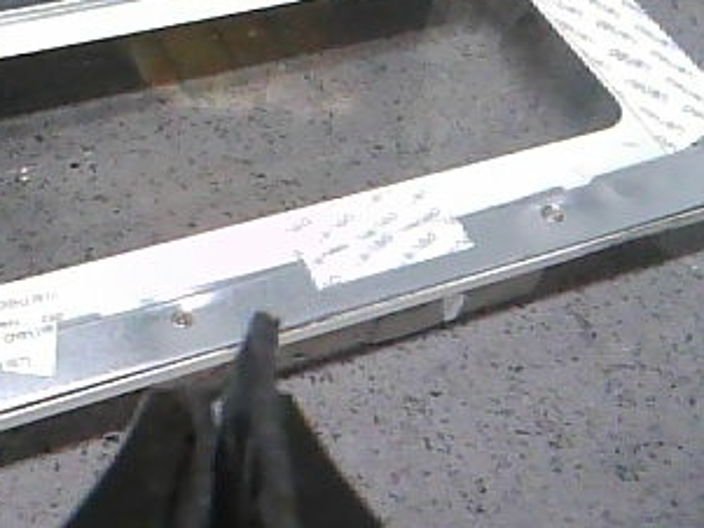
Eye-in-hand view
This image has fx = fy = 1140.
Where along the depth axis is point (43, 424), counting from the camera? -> 31.7 centimeters
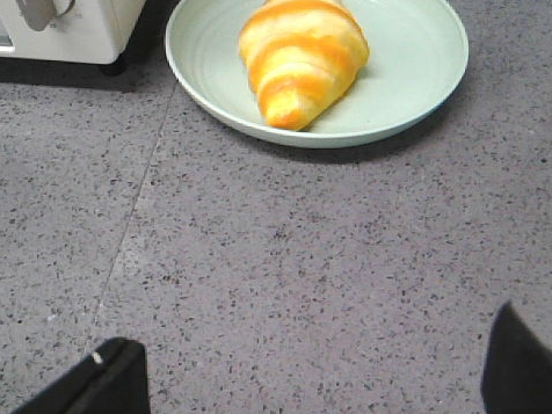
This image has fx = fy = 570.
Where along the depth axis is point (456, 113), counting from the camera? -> 37.0 centimeters
